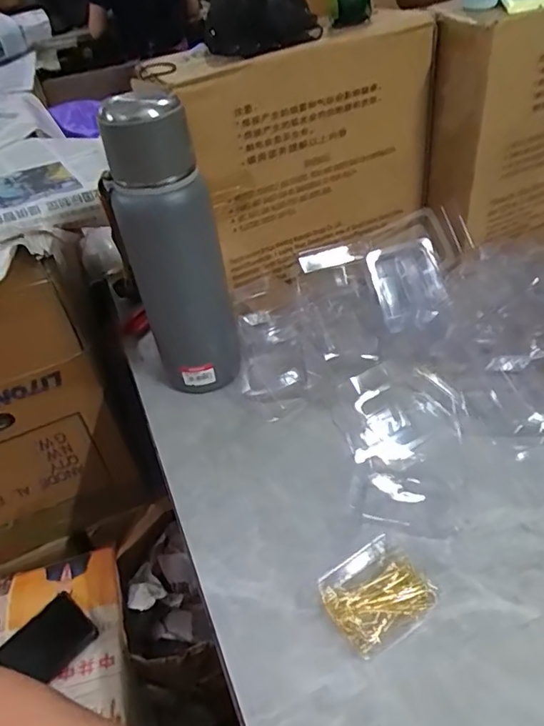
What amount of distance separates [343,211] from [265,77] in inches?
6.79

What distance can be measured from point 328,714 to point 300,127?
491mm

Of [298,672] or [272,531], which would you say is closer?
[298,672]

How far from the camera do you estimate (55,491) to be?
2.541 ft

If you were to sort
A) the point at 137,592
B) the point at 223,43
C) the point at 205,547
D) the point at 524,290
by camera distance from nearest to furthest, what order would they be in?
the point at 205,547, the point at 223,43, the point at 524,290, the point at 137,592

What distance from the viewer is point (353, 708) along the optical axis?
12.98 inches

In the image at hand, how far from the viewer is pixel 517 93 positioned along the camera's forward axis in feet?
1.747

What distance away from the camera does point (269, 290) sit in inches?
24.44

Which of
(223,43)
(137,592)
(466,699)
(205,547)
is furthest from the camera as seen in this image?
(137,592)

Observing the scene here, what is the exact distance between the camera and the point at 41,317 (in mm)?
603

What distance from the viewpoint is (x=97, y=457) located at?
0.767m

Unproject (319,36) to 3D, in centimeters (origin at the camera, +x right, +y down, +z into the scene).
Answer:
(4.5, -30.6, 50.0)

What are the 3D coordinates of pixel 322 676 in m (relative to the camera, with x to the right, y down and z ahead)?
(0.033, 0.203, 0.345)

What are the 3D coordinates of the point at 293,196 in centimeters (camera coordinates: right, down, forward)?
(2.3, -17.7, 56.8)

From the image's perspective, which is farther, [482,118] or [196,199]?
[482,118]

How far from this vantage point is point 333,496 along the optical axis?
1.440ft

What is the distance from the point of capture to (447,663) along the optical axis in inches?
13.51

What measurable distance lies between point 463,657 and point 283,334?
0.342 meters

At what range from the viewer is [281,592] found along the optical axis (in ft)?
1.280

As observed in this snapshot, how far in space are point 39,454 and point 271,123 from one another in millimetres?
515

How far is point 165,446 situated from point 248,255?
223mm

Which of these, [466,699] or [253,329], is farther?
[253,329]

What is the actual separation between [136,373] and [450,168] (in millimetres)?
425
